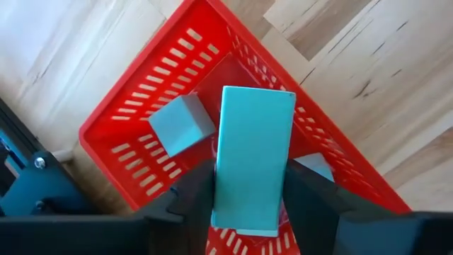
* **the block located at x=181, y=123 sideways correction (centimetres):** left: 4
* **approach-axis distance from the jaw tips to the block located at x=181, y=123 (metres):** 0.04
